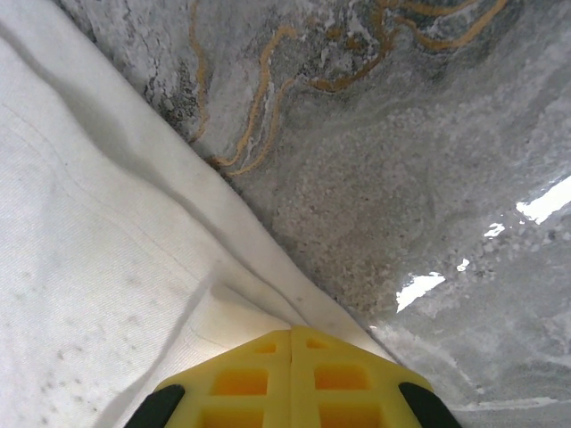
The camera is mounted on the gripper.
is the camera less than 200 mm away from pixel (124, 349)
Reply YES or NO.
YES
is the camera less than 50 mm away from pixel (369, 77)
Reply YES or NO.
NO
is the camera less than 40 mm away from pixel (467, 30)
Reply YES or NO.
NO
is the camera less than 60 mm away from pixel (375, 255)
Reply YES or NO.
NO
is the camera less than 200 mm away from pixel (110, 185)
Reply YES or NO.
YES
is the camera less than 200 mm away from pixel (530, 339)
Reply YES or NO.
YES
